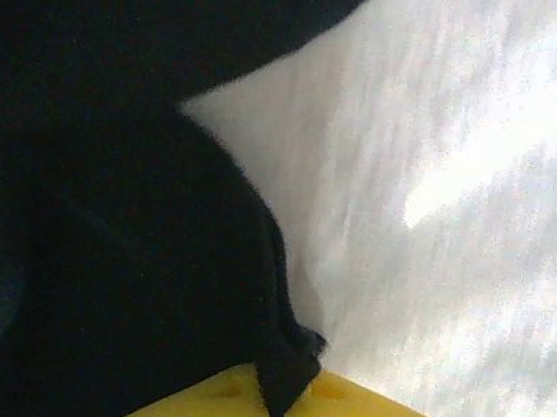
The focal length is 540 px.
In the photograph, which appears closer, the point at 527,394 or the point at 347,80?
the point at 347,80

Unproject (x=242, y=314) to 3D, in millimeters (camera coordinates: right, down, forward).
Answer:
(-6, 17, 89)

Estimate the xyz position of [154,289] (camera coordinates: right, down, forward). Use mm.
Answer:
(-20, 13, 88)

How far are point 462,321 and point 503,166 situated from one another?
0.093 feet

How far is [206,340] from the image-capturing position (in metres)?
0.091

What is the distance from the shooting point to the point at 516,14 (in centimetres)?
7.6

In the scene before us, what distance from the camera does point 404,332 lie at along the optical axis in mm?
95

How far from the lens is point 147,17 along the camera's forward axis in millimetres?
74

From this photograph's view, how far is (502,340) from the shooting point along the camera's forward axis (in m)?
0.097

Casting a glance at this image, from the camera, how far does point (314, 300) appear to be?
0.092 m

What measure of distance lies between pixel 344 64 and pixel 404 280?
3.8cm

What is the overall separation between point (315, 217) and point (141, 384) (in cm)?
4.3

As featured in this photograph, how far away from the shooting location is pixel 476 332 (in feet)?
0.315

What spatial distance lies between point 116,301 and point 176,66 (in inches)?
1.56

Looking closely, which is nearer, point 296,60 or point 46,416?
point 296,60

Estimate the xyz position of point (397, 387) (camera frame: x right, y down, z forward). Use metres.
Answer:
(0.022, 0.033, 0.100)

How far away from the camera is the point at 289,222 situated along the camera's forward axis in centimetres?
8.7

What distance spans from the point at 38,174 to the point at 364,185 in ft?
0.164

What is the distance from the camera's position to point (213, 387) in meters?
0.081

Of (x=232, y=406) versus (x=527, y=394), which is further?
(x=527, y=394)

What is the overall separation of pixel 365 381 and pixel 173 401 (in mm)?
38
